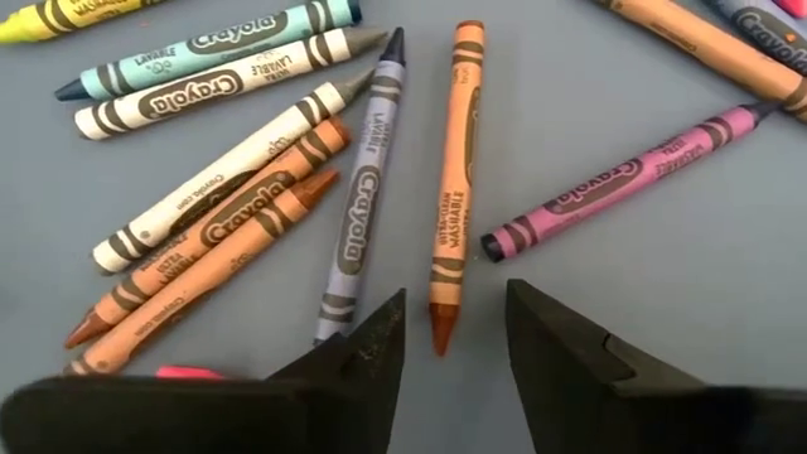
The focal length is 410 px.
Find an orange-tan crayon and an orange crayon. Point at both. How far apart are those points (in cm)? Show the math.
Orange-tan crayon: at (325, 140), depth ≈ 11.1 cm
Orange crayon: at (228, 257), depth ≈ 10.6 cm
Gap in the image plane ≈ 4.0 cm
Depth gap = 11.1 - 10.6 = 0.5 cm
Straight-line distance = √(gap in the image plane² + depth gap²) = √(4.0² + 0.5²) = 4.0 cm
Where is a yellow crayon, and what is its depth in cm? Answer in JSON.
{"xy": [46, 23], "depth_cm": 11.6}
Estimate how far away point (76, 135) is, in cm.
11.7
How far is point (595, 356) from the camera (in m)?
0.067
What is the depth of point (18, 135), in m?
0.117
